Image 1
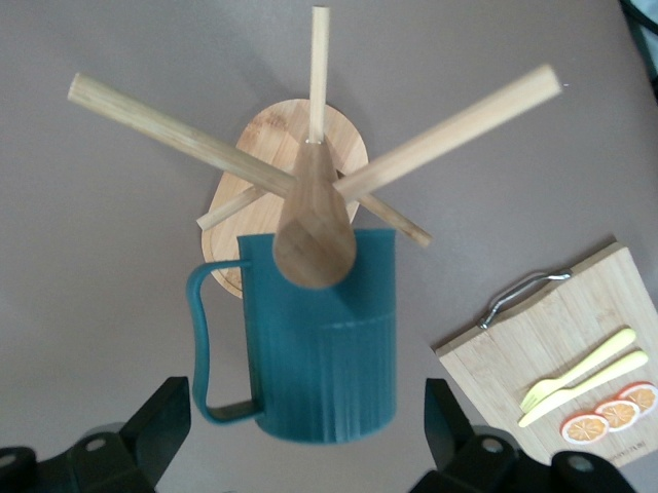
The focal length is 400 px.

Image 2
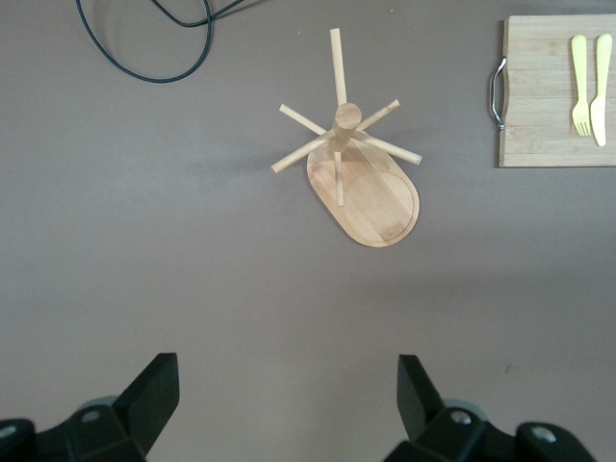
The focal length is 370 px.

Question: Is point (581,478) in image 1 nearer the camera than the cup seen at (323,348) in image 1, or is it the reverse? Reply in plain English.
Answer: It looks like point (581,478) in image 1 is nearer.

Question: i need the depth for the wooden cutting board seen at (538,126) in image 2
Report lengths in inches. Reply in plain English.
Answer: Close to 24.0 inches.

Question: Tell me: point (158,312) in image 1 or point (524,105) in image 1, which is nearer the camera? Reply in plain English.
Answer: Point (524,105) in image 1 is nearer the lens.

